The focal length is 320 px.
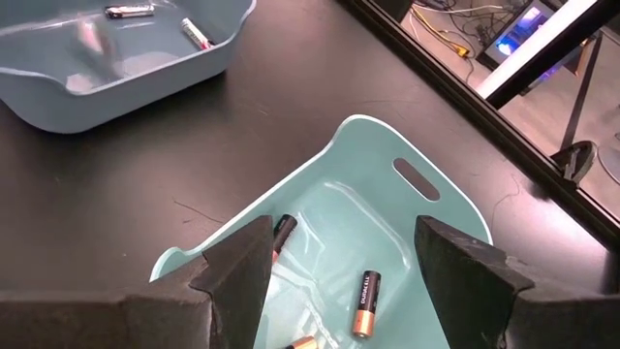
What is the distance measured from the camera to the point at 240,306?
0.076m

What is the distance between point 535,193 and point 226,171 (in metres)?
0.422

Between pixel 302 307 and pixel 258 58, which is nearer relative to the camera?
pixel 302 307

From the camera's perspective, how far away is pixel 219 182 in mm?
292

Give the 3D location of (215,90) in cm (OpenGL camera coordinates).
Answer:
(-10.3, 8.9, -33.6)

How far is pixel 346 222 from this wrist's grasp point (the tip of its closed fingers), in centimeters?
20.6

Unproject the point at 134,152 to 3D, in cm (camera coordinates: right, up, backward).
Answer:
(-15.7, 1.9, -27.6)

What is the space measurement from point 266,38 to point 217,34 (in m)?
0.078

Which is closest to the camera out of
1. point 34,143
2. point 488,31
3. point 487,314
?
point 487,314

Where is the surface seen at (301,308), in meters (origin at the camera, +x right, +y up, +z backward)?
(-0.009, -0.111, -0.263)

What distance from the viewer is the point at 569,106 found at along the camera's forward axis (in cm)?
263.9

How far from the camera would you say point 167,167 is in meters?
0.281

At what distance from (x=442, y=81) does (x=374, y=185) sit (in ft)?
0.880

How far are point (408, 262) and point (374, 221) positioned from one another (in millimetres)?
51

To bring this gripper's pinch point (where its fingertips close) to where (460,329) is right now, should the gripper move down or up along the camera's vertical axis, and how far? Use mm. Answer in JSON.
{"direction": "down", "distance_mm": 21}

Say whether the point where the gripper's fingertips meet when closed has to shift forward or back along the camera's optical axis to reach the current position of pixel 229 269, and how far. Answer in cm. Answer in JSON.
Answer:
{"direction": "back", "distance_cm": 4.0}

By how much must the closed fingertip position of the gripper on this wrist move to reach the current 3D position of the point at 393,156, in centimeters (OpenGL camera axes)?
(5.8, 3.4, -16.1)

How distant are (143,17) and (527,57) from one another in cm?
188.9

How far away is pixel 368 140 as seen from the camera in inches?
10.69

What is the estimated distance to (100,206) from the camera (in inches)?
9.76

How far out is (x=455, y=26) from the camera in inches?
101.44

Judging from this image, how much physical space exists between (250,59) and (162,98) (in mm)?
124

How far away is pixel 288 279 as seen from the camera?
10.58 inches

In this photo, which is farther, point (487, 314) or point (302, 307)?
point (302, 307)

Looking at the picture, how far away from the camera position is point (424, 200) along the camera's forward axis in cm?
27.9

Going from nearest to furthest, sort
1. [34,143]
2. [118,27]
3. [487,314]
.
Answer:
[487,314], [34,143], [118,27]

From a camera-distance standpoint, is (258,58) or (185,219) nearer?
(185,219)
